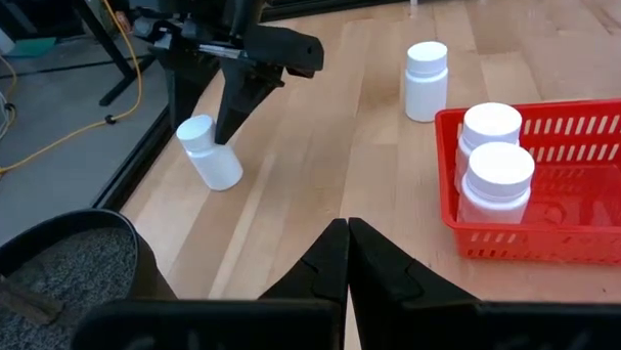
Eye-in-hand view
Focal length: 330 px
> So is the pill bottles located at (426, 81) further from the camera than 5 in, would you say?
Yes
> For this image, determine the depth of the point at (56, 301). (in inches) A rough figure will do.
7 in
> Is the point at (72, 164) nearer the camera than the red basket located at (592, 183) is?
No
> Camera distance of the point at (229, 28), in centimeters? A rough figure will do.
26 cm
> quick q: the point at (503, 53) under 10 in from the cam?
No
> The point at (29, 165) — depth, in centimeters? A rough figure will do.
198 cm
